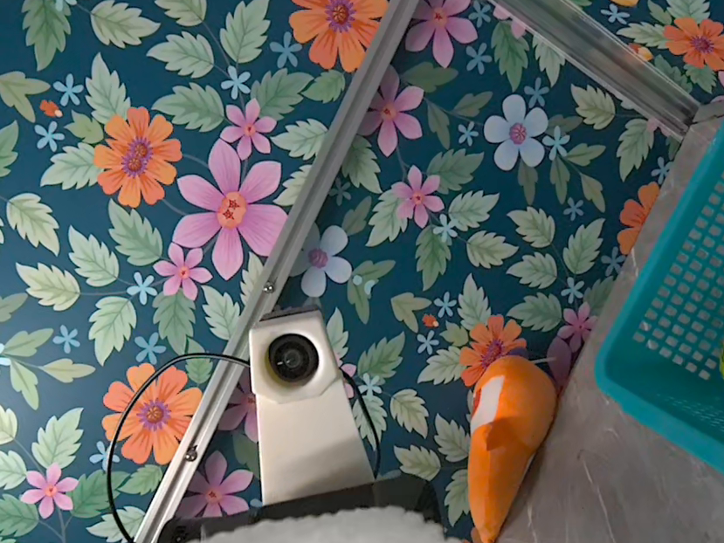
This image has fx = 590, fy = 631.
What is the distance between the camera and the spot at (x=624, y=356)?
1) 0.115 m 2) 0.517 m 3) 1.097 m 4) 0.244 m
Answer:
2) 0.517 m
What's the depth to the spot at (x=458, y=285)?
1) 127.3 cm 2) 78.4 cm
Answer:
2) 78.4 cm
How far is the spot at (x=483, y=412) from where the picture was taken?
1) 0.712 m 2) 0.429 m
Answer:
1) 0.712 m
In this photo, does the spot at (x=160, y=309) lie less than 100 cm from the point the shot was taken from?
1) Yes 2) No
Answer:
1) Yes
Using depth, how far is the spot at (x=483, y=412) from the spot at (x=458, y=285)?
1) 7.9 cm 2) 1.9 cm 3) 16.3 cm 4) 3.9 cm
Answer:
3) 16.3 cm
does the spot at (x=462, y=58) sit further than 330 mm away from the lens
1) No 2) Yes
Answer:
2) Yes
